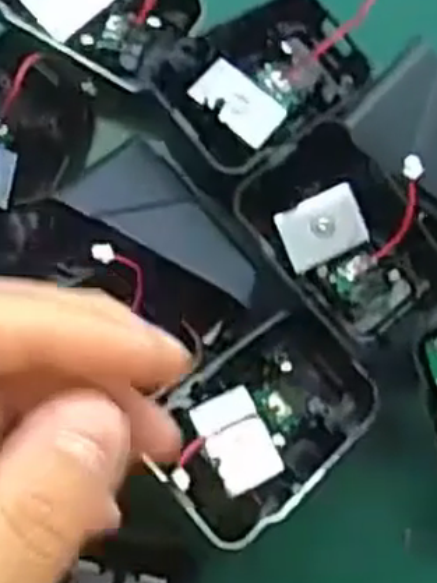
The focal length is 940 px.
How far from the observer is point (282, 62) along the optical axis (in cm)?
31.8

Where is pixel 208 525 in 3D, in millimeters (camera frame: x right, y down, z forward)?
(-3, 63, 257)

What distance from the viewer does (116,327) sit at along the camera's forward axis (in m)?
0.173

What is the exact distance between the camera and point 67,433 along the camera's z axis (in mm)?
171

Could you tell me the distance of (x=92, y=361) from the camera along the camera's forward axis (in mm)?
171

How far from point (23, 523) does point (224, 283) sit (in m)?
0.123

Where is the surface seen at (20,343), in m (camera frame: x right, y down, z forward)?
(-0.036, 0.009, 0.169)

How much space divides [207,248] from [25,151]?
0.074 meters

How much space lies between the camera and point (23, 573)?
0.526 feet

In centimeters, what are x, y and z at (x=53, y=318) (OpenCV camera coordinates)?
(-3.0, 0.5, 17.0)

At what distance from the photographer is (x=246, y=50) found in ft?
1.001

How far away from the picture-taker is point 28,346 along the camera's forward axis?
0.554ft

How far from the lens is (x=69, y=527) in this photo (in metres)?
0.165

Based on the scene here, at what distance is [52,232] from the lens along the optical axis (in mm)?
290
